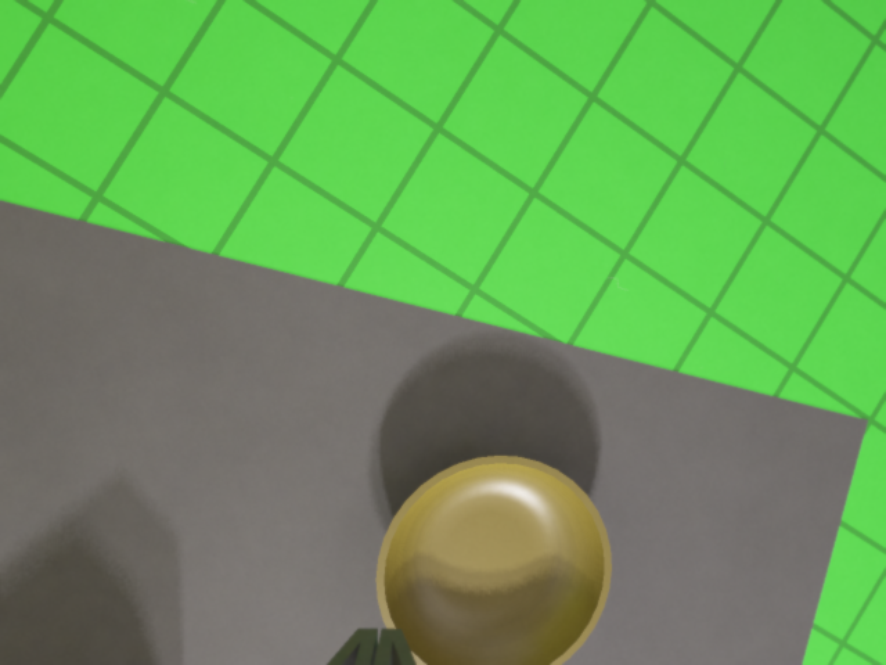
How far ahead of your fingertips is the bowl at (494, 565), counting only the way the gripper faces in millimeters? Answer in JSON.
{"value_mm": 127}

How far must you still advance to be level with the spot at (507, 250) in millimeters? Answer in JSON.
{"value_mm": 132}

Tell me how far the end effector's fingertips are from the spot at (22, 247). Answer in millimeters. Answer in JSON.
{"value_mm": 202}

